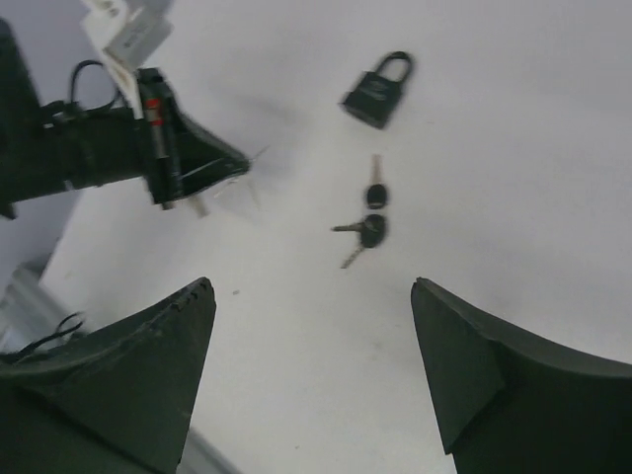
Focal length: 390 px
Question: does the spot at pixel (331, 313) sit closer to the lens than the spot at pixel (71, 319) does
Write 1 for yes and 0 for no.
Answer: 1

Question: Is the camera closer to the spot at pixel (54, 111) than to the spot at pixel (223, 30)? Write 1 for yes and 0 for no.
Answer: 1

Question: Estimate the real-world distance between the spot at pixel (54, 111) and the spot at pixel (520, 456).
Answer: About 32.7cm.

